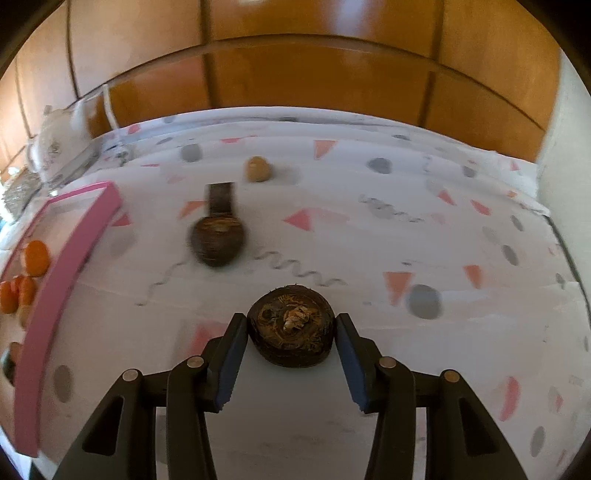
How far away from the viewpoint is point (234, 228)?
0.155m

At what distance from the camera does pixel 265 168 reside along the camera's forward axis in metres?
0.217

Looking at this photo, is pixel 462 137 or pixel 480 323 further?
pixel 462 137

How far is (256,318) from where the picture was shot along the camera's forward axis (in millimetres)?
108

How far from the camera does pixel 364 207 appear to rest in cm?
20.2

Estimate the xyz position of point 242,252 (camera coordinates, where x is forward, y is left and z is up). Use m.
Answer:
(0.167, 0.036, 0.004)

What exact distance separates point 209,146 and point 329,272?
206 mm

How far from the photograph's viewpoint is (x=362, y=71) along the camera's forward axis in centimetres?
26.3

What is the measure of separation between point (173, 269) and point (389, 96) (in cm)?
40.7

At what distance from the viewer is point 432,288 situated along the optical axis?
14.7 cm

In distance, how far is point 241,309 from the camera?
0.138 metres

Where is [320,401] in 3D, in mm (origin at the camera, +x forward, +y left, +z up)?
(103, -16, -77)

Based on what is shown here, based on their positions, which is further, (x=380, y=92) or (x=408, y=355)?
(x=380, y=92)

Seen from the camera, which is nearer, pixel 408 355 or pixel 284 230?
pixel 408 355

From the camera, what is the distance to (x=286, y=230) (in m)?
0.182

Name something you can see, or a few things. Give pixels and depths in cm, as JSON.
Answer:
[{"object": "table", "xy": [443, 259], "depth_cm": 16.5}, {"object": "small tan fruit", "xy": [259, 169], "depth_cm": 21.4}, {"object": "round dark brown fruit", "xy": [292, 334], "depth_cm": 10.0}]

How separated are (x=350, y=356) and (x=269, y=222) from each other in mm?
131

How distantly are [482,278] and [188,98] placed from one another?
508mm
